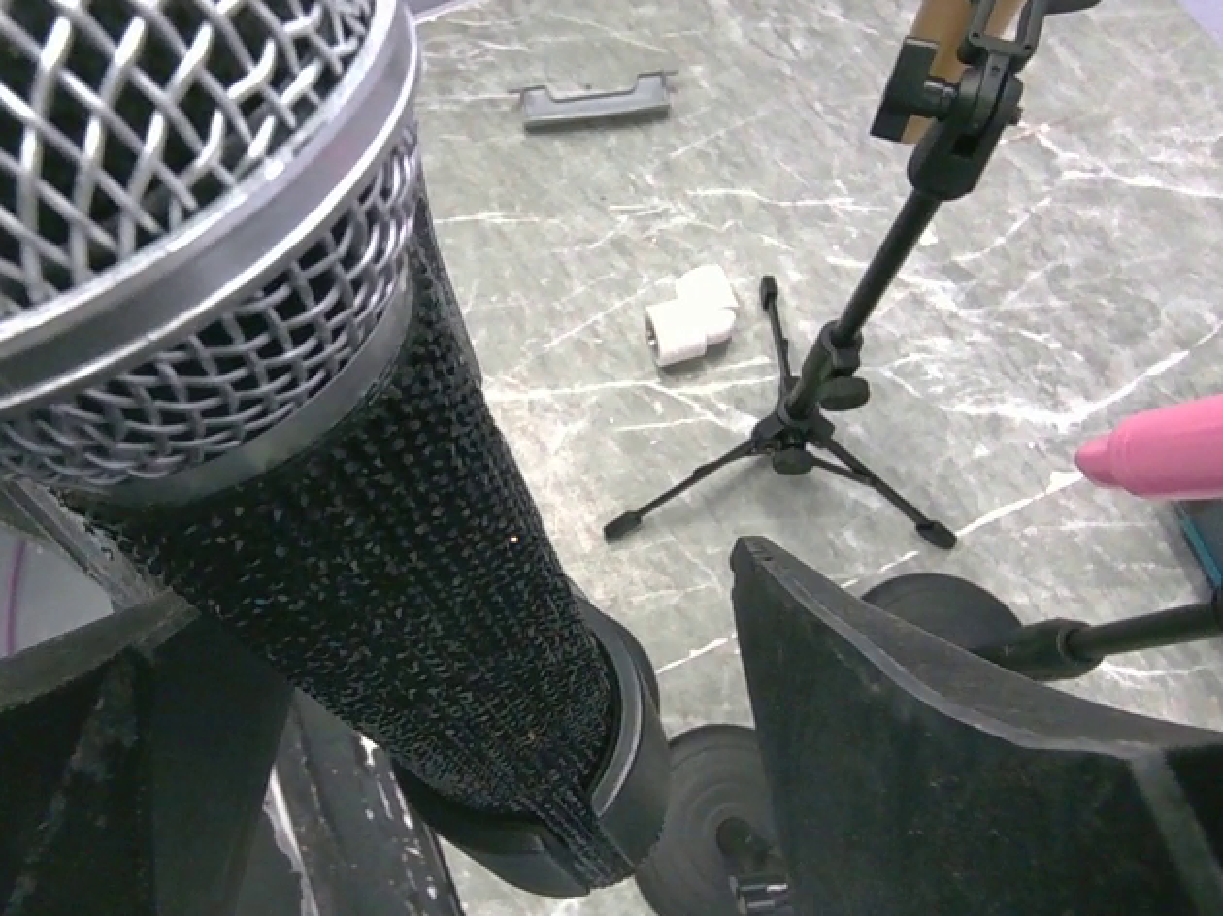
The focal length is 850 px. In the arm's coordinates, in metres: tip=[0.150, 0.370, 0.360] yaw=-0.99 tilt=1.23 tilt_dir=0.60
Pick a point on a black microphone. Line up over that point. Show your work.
Black microphone: at (80, 284)
Spot straight below the gripper: (518, 551)
Gap right in the picture: about -0.016 m
Gap up in the picture: about -0.008 m, ignoring height (the point only appears above the landing spot because of the viewpoint)
Picture right, in the arm's axes = (cos(yaw), sin(yaw)) = (cos(-0.99), sin(-0.99)) = (0.549, -0.836)
Picture up, in the arm's axes = (-sin(yaw), cos(yaw)) = (0.836, 0.549)
Move = gap right * picture right + gap up * picture up = -0.016 * (0.549, -0.836) + (-0.008) * (0.836, 0.549) = (-0.015, 0.009) m
New position = tip + move = (0.150, 0.370) + (-0.015, 0.009) = (0.135, 0.379) m
Distance to move = sqrt((-0.015)^2 + 0.009^2) = 0.017 m
Lined up before moving (within 0.02 m)? 0.017 < 0.02, so yes
